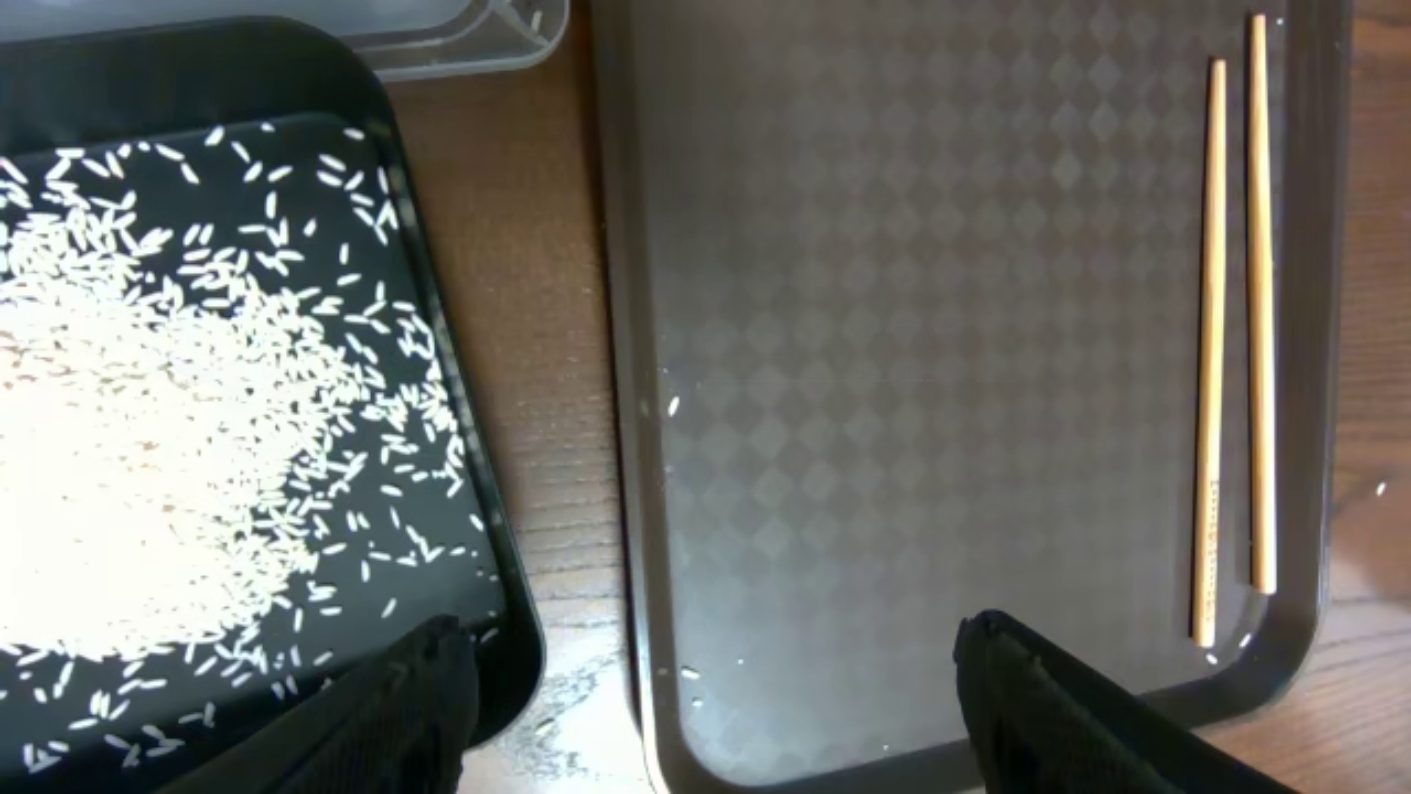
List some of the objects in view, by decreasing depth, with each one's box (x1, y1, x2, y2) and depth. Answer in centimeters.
wooden chopstick: [1248, 15, 1277, 593]; 29.3 cm
black tray: [595, 0, 1349, 792]; 25.6 cm
black tray: [0, 20, 545, 792]; 18.8 cm

